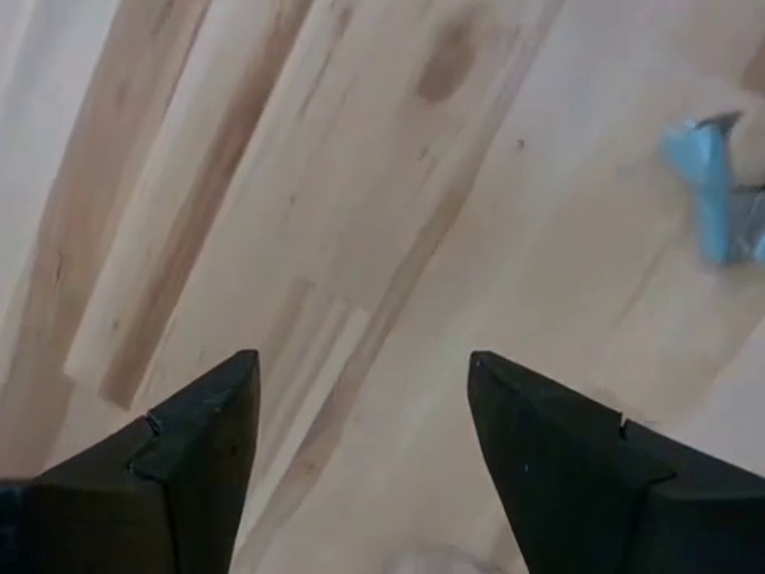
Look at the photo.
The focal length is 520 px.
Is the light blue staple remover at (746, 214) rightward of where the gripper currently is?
yes
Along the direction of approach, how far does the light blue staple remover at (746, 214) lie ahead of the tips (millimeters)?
88 mm
